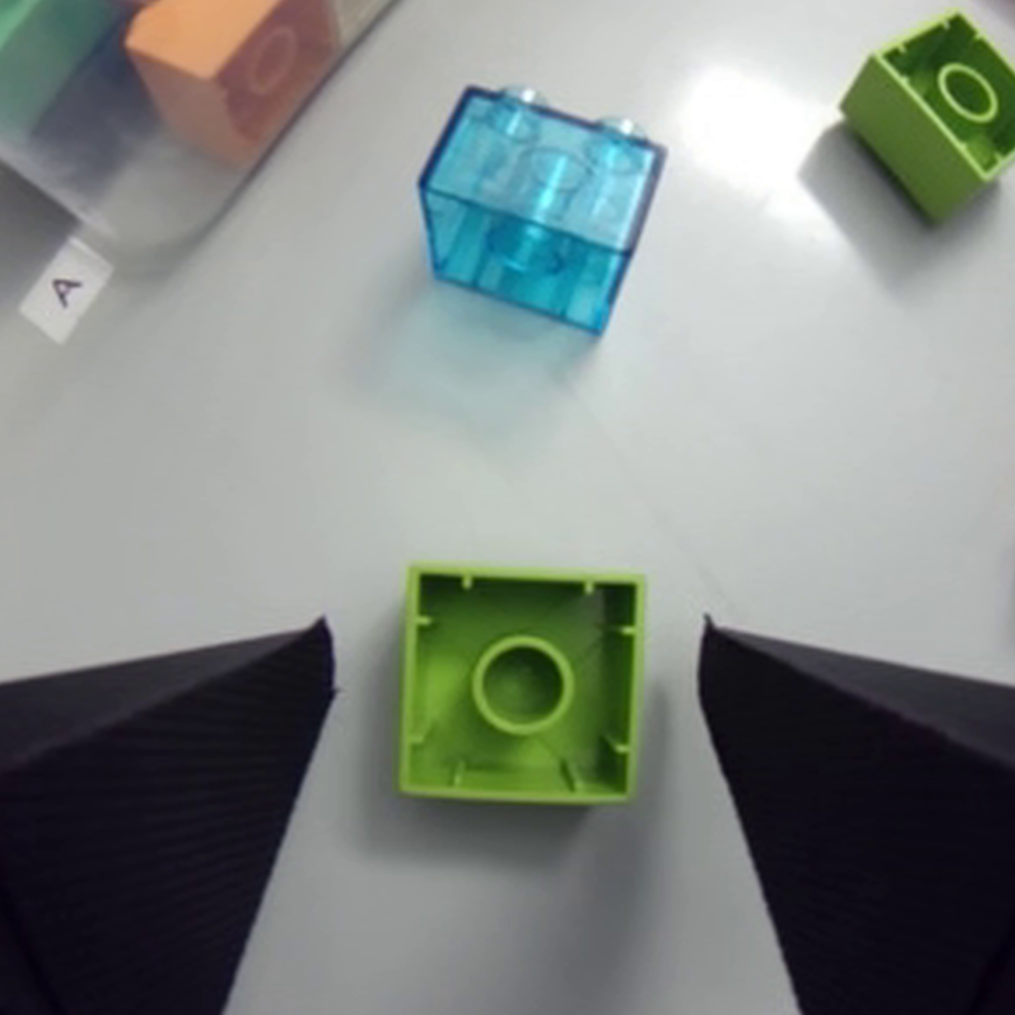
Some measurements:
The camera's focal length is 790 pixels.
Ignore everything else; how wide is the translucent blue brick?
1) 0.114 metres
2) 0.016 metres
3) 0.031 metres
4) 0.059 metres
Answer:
3
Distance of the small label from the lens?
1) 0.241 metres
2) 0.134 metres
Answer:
2
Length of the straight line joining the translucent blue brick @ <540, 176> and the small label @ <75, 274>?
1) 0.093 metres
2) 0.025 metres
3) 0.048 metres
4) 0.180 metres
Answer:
1
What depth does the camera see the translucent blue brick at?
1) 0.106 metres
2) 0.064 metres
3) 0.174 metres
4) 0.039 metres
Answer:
1
